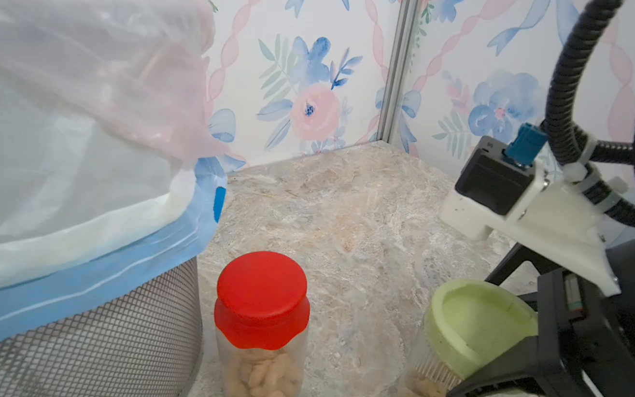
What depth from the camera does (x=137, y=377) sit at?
8.19 inches

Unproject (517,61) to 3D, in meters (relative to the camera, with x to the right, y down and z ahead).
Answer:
(0.384, -0.242, 0.641)

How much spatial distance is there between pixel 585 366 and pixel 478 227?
8.1 centimetres

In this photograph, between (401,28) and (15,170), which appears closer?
(15,170)

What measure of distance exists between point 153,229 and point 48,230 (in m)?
0.039

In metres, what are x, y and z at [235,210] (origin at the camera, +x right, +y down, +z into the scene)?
(-0.133, 0.022, 0.529)

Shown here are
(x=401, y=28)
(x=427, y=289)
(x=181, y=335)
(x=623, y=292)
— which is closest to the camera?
(x=623, y=292)

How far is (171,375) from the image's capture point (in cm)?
24.6

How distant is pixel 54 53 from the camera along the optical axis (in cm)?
10.0

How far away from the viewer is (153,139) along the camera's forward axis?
136 mm

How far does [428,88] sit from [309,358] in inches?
26.86

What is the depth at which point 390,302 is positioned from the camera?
396 millimetres

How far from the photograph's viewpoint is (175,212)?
0.155m

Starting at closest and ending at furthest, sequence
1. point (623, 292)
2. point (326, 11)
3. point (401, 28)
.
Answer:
point (623, 292), point (326, 11), point (401, 28)

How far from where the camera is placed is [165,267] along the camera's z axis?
0.158 meters

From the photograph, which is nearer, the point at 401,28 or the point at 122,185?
the point at 122,185

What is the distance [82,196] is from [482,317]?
0.248 m

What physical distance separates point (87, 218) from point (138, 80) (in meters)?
0.052

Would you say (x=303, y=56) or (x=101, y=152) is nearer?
(x=101, y=152)

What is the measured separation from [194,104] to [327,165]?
547 mm

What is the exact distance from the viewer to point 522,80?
640 millimetres

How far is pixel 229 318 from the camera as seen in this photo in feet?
0.701

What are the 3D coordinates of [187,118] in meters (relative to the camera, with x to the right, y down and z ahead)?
(-0.060, -0.033, 0.153)
